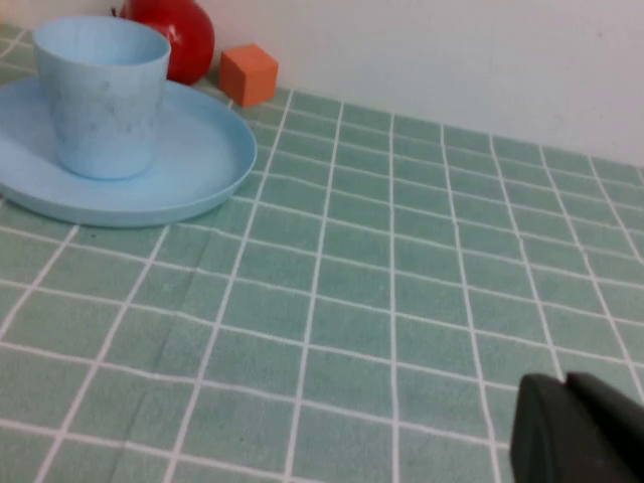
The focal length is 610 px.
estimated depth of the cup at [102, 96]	0.352 m.
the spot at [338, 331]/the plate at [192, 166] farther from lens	The plate at [192, 166].
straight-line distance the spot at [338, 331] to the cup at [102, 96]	0.192 m.
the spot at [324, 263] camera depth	0.393 m.
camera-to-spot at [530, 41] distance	0.548 m.
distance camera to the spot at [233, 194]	0.431 m.
